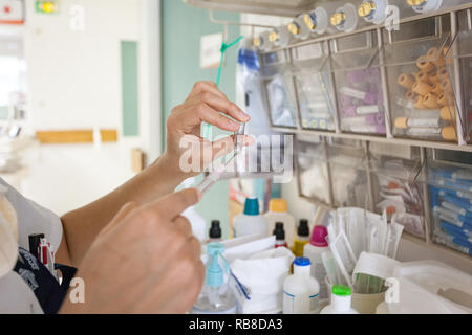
Question: From where this photo was taken, how far away is the plastic bottle seen at (316, 257)?
Answer: ~117.7 cm

Question: How far off is the spray bottle seen at (215, 286) from whoever took this picture?
Answer: ~110.7 cm

Question: Which one's nearer, point (108, 244) or the packaged swab seen at (343, 255)?
Answer: point (108, 244)

Question: I need to know: is point (279, 44) nearer the camera than point (167, 282) is? Write 1 for yes and 0 for no.
Answer: 0

Question: Along the viewing direction, how far away is point (258, 247)?
Answer: ~120.5 cm

Question: Straight-line distance, the plastic bottle seen at (316, 257) to the spray bottle seen at (215, 286)?
Answer: ~20.4 cm

